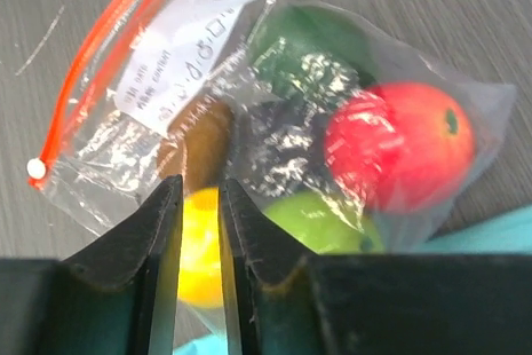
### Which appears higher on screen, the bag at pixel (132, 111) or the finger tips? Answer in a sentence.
In the image, the bag at pixel (132, 111) appears higher than the finger tips.

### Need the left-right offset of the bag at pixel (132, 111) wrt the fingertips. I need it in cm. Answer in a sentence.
Centering the tool tip on the bag at pixel (132, 111) calls for a sideways translation of 5.0 centimetres left.

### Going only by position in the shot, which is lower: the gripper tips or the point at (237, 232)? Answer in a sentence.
The point at (237, 232) is lower in the shot.

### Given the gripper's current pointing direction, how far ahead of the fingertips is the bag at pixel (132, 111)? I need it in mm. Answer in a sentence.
To be level with the bag at pixel (132, 111), the gripper must still advance 134 millimetres.

